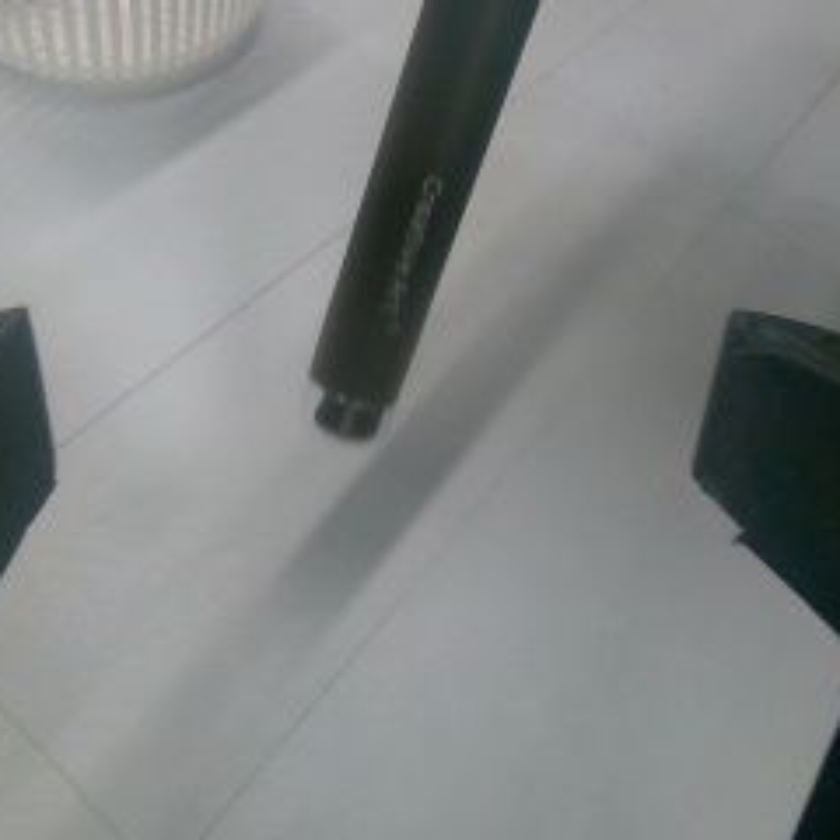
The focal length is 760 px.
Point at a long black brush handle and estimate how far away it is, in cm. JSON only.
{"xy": [407, 225], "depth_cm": 13.9}
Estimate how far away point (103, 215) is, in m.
0.24
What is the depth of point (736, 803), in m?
0.19
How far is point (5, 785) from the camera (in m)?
0.16
